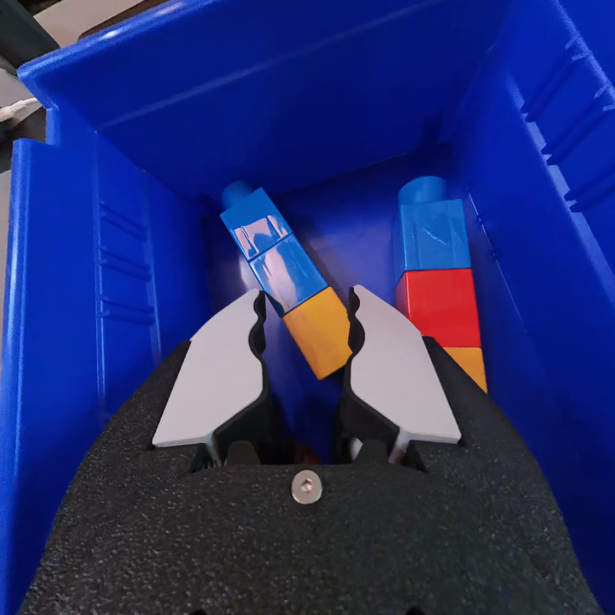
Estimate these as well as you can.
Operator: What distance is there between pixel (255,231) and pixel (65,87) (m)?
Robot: 0.096 metres
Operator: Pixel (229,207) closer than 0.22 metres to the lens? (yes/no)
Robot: Yes
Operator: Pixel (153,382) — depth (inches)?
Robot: 3.0 inches
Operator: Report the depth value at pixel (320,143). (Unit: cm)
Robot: 15.8 centimetres
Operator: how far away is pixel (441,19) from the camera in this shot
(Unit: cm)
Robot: 11.2 centimetres
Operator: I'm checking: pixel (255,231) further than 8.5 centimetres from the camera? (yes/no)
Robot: Yes
